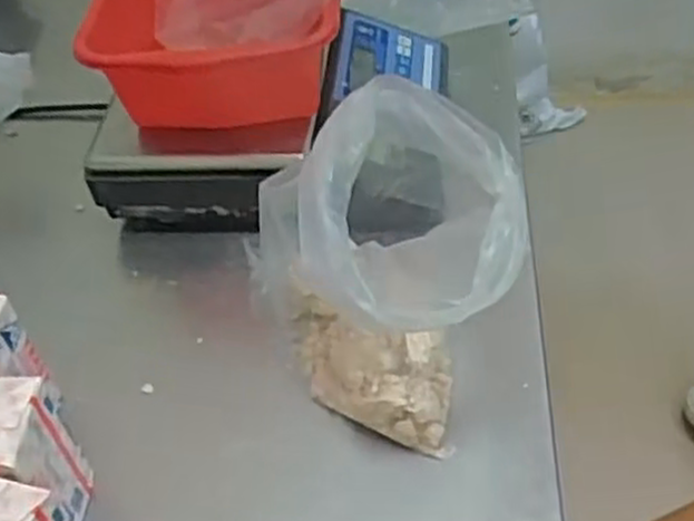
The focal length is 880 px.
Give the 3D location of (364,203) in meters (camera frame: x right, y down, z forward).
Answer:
(0.016, -0.050, 0.769)

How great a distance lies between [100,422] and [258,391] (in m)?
0.123

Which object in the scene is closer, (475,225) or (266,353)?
(475,225)

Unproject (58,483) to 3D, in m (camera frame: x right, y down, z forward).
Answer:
(-0.193, 0.150, 0.601)

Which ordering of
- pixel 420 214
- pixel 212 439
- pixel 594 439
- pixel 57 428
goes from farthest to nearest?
pixel 594 439 → pixel 420 214 → pixel 212 439 → pixel 57 428

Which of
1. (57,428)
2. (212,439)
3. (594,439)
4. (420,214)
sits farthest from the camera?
(594,439)

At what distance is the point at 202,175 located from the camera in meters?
0.792

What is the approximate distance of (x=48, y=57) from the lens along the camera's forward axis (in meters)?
1.263

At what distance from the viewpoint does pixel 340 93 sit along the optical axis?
83.9cm

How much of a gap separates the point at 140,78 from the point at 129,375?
0.243m

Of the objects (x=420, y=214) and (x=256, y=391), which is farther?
(x=420, y=214)

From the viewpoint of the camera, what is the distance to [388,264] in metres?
0.636

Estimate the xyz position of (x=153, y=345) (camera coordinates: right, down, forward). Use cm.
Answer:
(-16.1, 7.1, 74.5)

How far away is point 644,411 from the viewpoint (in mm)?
2210

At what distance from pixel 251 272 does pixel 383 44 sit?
30.1 cm

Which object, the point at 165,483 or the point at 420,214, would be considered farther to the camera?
the point at 420,214

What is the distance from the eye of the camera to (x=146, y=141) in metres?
0.808

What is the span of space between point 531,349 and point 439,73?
40.8cm

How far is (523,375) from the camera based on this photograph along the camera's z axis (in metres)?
0.684

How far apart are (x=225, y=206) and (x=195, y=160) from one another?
0.178 feet

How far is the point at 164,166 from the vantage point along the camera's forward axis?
794mm

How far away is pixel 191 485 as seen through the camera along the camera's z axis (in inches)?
25.78

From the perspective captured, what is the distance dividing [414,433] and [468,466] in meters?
0.046
